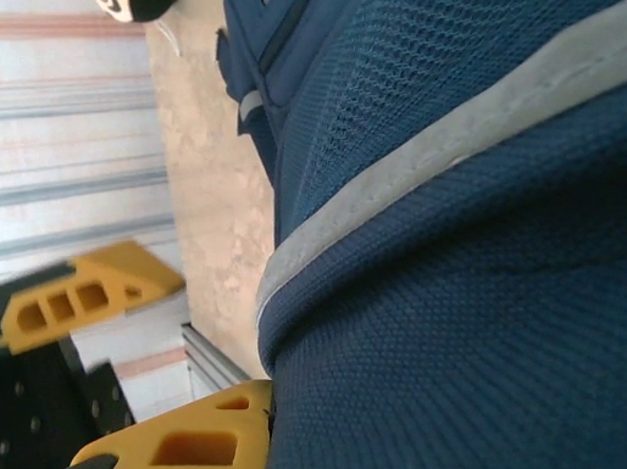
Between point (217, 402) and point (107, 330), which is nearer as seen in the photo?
point (217, 402)

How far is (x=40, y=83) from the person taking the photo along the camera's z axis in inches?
24.13

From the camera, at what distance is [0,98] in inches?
23.28

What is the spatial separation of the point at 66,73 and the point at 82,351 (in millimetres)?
403

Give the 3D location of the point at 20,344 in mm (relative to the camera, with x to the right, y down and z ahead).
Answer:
(-100, 37, 156)

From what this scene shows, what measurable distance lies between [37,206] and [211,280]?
0.266m

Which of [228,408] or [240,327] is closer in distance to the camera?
[228,408]

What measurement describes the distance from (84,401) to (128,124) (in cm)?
56.2

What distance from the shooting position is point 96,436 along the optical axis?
7.82 inches

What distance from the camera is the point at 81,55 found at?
2.081 feet

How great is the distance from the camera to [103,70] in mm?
650

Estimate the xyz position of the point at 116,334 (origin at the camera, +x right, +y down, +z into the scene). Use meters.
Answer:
(-0.304, 0.154, 0.719)

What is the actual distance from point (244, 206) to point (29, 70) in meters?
0.387

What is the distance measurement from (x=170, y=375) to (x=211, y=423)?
30.17 inches

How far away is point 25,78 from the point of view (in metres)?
0.603

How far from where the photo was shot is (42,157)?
2.045 feet

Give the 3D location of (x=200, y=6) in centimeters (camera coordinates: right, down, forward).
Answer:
(-11.1, -22.5, 45.7)

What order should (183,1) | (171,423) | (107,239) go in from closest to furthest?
1. (171,423)
2. (183,1)
3. (107,239)

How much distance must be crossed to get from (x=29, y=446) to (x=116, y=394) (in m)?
0.041

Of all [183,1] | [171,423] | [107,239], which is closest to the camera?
[171,423]

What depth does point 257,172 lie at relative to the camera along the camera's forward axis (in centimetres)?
42.7

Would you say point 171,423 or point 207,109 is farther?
point 207,109

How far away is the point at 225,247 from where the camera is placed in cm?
54.4
